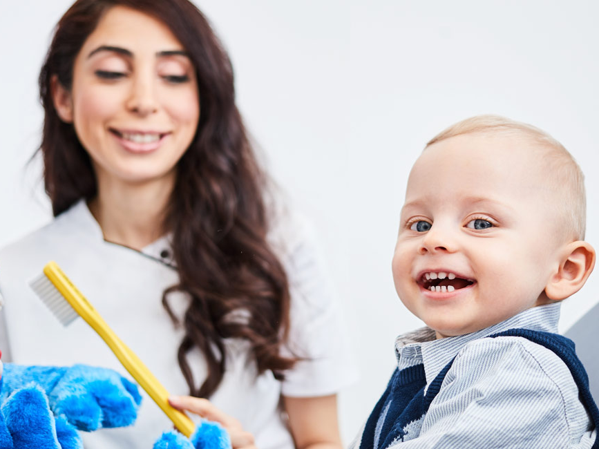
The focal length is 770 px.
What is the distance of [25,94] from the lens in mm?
2091

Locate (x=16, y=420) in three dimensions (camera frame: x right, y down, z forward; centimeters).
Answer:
(-22, 15, 62)

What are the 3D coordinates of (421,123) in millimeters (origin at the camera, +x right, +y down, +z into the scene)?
(325, -267, 2022)

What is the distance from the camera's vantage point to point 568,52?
5.63 ft

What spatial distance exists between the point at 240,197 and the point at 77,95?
1.07ft

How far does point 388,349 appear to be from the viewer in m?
2.08

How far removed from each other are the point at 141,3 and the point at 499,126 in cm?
77

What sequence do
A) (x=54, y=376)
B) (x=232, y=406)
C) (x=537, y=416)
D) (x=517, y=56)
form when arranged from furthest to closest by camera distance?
(x=517, y=56)
(x=232, y=406)
(x=54, y=376)
(x=537, y=416)

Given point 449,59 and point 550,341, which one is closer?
point 550,341

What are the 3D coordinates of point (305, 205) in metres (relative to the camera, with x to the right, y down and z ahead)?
(0.02, -0.05, 2.07)

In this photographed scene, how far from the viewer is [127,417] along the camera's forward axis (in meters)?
0.79

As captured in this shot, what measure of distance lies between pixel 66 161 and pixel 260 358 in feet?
1.63

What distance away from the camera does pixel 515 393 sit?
589 mm

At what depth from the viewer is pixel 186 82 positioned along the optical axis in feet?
4.30

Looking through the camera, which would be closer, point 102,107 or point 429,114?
point 102,107

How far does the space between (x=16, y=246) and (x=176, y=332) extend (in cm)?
32

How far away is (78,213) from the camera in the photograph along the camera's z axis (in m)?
1.36

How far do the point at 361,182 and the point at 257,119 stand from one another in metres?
0.33

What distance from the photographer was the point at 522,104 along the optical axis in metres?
1.82

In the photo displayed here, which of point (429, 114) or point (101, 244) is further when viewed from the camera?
point (429, 114)

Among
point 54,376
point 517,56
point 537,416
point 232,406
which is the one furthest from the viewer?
point 517,56

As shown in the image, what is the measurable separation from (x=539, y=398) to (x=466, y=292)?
13 cm

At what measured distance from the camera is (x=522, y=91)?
1.82m
